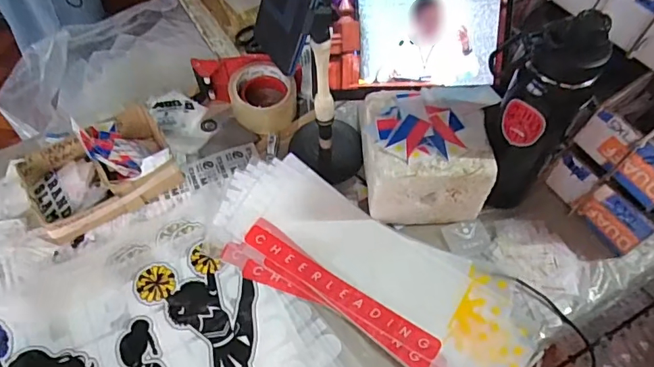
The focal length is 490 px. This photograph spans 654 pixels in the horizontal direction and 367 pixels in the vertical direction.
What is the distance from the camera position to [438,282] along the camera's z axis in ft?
2.042

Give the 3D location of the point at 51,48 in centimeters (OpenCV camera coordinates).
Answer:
(-52.6, -25.7, 93.0)

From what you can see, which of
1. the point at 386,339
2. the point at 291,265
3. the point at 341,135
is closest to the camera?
the point at 386,339

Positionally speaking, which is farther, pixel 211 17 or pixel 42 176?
pixel 211 17

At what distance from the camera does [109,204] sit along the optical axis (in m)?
0.628

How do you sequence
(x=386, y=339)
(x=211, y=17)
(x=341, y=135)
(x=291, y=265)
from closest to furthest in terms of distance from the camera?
(x=386, y=339) → (x=291, y=265) → (x=341, y=135) → (x=211, y=17)

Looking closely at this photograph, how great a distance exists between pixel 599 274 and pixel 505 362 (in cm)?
18.0

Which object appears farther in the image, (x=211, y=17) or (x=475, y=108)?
(x=211, y=17)

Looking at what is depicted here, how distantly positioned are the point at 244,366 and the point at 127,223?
25.7 centimetres

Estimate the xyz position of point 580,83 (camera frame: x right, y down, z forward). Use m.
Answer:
(0.251, -0.099, 0.482)

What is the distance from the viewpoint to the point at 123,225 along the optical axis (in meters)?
0.659

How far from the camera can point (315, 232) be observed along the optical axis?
0.639m

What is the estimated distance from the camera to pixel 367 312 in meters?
0.589

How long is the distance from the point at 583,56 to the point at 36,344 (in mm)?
665

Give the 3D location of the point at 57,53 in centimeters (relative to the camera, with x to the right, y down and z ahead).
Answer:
(-51.9, -25.1, 93.9)

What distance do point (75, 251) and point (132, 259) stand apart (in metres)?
0.079

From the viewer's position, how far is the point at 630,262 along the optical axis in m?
0.629

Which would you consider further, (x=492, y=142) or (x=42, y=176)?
(x=42, y=176)

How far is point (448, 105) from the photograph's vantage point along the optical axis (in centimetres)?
61.6

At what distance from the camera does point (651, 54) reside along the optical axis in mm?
582

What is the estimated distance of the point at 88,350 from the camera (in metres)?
0.567

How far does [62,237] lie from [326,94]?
395 millimetres

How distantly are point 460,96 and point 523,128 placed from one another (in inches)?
4.31
